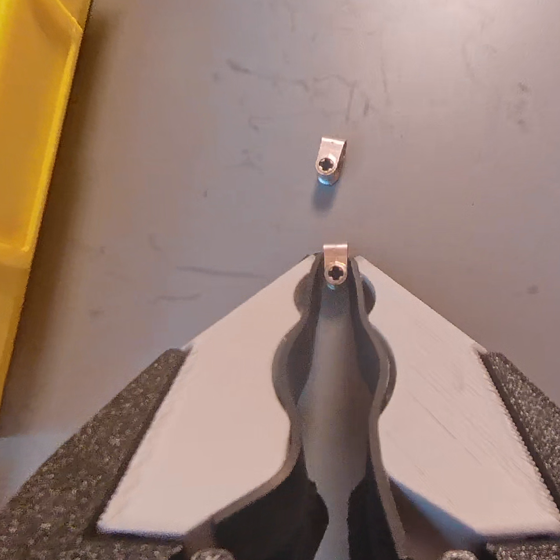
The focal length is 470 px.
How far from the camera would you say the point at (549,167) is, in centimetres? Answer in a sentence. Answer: Its depth is about 14.7 cm.
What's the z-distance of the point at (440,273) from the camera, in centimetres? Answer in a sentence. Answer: The point at (440,273) sits about 14.8 cm away.
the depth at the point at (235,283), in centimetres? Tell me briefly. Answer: Looks like 16.3 cm.
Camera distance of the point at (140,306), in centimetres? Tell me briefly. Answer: Somewhere near 16.9 cm.
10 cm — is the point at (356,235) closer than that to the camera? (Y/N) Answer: N
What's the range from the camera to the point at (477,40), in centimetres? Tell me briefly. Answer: 16.3 cm from the camera.
